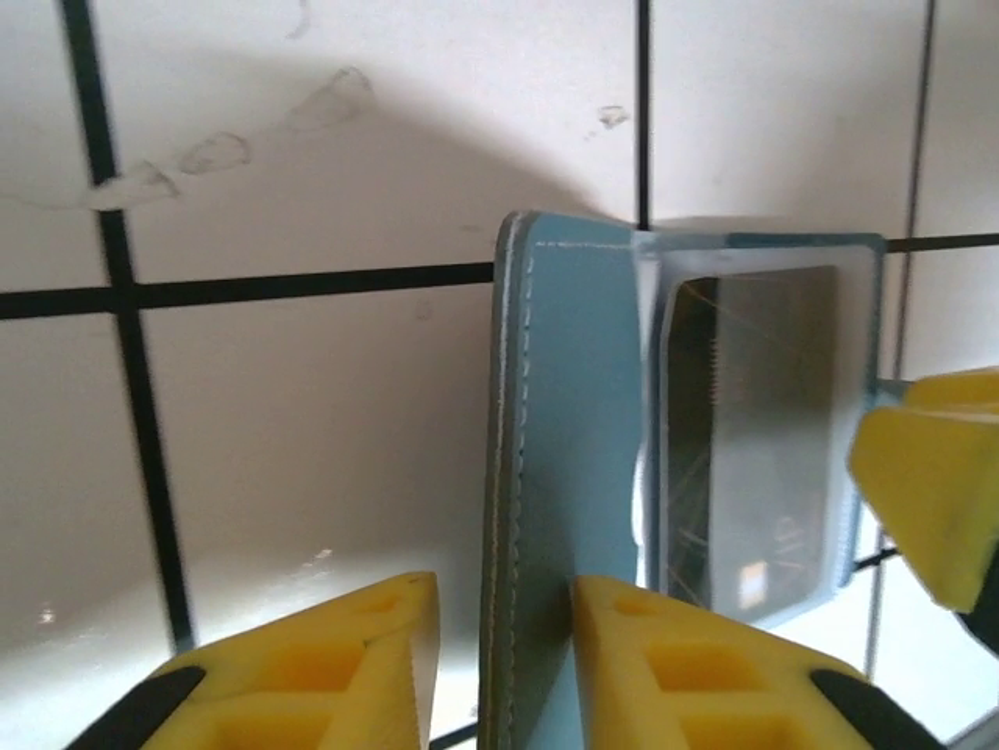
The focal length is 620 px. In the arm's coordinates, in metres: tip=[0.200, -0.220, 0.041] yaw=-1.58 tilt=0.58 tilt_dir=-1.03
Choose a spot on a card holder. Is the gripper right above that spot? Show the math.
Card holder: at (570, 471)
Spot straight below the gripper: (505, 603)
Gap right in the image ≈ 0.011 m
Gap up in the image ≈ 0.019 m
Image right, in the arm's axes = (cos(yaw), sin(yaw)) = (cos(-1.58), sin(-1.58)) = (-0.009, -1.000)
Image up, in the arm's axes = (-sin(yaw), cos(yaw)) = (1.000, -0.009)
Move = gap right · image right + gap up · image up = 0.011 · (-0.009, -1.000) + 0.019 · (1.000, -0.009) = (0.019, -0.011) m
Target = tip + move = (0.200, -0.220) + (0.019, -0.011) = (0.219, -0.231) m
Length of the move = √(0.019² + (-0.011)²) = 0.022 m
Lined up (within 0.02 m)? 0.022 ≥ 0.02, so no
